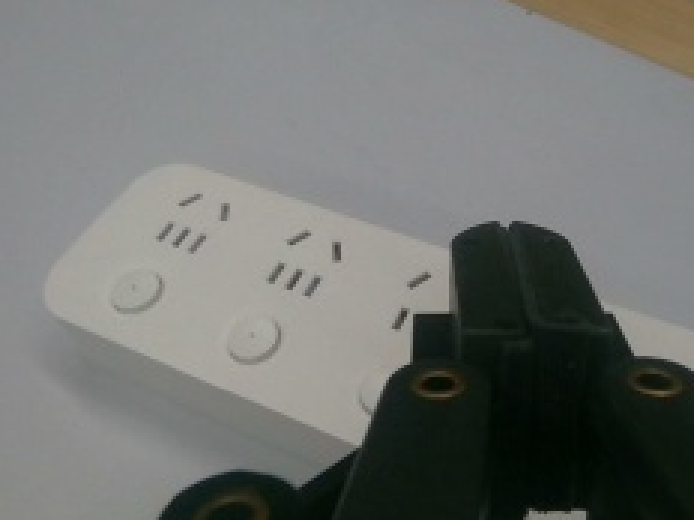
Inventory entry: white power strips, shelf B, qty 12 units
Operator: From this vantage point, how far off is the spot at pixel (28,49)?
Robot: 34.1 centimeters.
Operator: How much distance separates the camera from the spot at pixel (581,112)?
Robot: 27.5 centimeters.
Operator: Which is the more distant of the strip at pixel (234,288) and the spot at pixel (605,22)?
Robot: The spot at pixel (605,22).
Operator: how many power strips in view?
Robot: Just one
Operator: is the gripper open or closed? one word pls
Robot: Closed
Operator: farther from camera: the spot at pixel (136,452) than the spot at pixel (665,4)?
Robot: No.
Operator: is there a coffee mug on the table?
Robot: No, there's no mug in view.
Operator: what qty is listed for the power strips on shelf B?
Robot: 12 units
